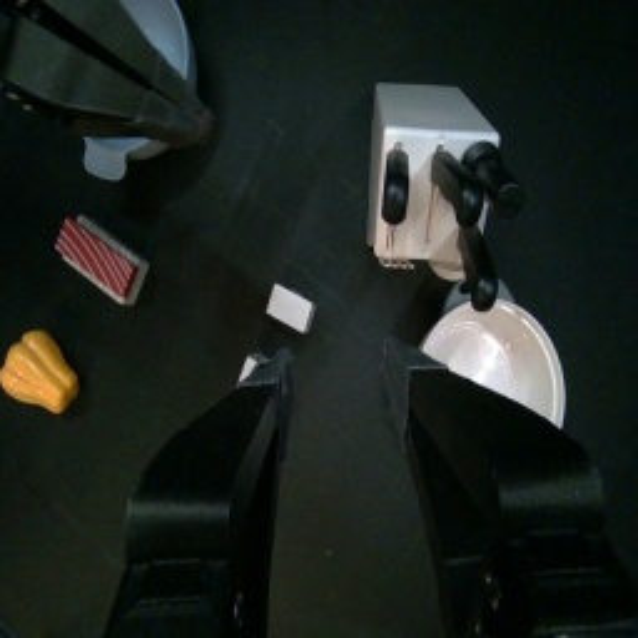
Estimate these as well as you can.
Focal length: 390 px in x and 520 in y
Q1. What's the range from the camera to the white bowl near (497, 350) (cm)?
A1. 33.9 cm.

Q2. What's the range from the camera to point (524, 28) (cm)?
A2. 34.8 cm.

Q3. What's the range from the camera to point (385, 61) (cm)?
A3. 35.9 cm.

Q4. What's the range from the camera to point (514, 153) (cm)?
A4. 34.7 cm.

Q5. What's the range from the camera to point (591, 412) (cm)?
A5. 33.6 cm.

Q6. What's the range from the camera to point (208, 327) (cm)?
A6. 37.0 cm.

